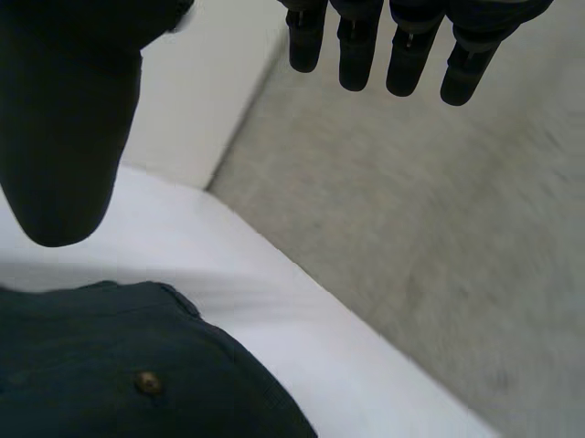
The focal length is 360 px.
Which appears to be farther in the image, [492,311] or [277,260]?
[277,260]

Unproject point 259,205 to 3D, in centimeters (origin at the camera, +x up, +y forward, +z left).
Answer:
(2.5, 88.3, 7.4)

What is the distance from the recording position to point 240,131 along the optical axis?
3.155 feet

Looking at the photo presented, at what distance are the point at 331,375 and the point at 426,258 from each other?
29.7 cm

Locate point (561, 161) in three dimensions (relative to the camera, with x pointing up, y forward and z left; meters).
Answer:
(0.083, 0.540, -0.412)

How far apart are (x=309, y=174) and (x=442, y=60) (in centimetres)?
34.3

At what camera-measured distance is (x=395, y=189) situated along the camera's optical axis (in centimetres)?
68.6

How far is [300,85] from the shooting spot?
0.865 m

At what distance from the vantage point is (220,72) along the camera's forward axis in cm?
85.5

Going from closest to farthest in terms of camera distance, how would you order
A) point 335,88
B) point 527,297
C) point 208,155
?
point 527,297
point 335,88
point 208,155

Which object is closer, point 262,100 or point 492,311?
point 492,311

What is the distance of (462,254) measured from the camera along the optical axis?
0.600 m

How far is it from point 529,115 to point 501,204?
0.495 ft

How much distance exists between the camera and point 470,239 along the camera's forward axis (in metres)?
0.597

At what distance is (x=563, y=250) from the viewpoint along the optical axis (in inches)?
20.57

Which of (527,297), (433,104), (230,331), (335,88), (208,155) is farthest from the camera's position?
(208,155)

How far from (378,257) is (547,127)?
0.344 metres

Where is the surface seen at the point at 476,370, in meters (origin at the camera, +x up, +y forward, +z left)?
(-0.245, 0.562, -0.295)

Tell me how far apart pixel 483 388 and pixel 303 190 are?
0.494m

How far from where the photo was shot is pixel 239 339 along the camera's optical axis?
0.409m

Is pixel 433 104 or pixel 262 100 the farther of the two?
pixel 262 100

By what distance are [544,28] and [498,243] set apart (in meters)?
0.359

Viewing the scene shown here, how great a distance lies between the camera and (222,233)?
71.7cm
